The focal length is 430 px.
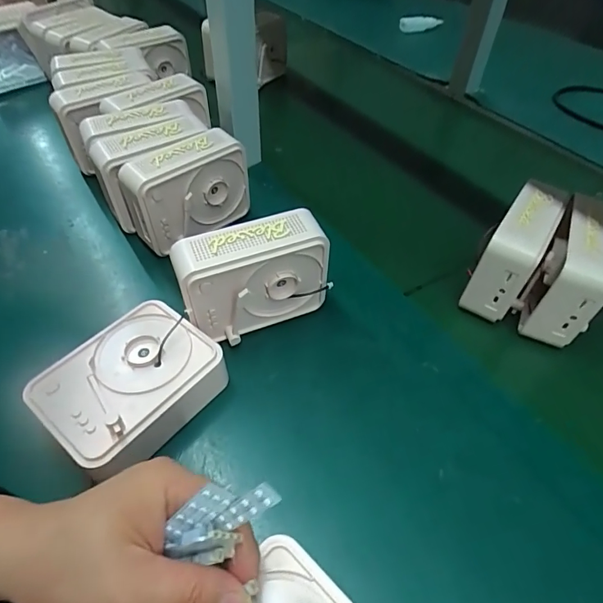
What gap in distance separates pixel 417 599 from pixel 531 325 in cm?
25.1

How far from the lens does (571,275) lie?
13.78 inches

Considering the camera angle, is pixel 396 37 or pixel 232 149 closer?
pixel 232 149

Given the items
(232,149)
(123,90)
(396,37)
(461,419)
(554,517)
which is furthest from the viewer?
(396,37)

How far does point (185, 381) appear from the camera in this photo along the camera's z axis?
321mm

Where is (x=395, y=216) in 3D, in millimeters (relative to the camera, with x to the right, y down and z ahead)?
(165, -150, 754)

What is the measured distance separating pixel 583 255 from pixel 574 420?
0.135 metres

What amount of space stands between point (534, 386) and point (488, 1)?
0.573 meters

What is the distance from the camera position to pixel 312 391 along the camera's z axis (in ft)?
1.203

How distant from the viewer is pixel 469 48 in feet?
2.237

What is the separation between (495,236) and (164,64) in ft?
1.845

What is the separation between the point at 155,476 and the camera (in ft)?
0.734

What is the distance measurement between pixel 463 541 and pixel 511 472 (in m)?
0.063

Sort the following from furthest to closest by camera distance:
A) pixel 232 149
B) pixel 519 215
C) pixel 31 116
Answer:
pixel 31 116
pixel 232 149
pixel 519 215

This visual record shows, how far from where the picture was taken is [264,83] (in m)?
0.774

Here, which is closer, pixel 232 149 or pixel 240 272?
pixel 240 272

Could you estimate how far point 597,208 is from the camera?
1.312 feet

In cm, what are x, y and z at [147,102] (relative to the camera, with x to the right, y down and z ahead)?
(-17.9, -23.0, 49.3)

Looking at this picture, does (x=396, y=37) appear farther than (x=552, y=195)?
Yes

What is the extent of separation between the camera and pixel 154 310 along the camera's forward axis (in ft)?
1.192

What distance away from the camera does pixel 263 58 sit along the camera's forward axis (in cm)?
73.4

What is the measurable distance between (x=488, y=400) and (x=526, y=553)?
0.373 ft

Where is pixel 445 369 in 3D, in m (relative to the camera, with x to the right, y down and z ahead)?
(0.128, 0.061, 0.384)
